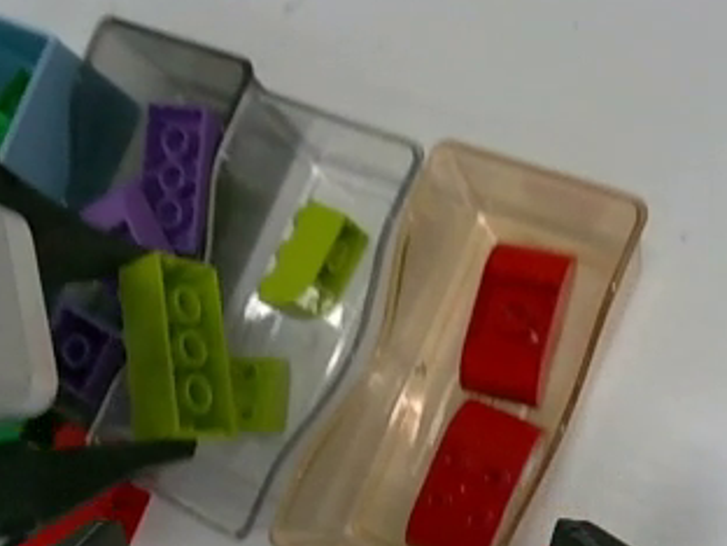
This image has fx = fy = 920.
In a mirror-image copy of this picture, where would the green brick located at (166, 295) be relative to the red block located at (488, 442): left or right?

right

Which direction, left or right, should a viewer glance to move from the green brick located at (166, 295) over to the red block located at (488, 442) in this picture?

right

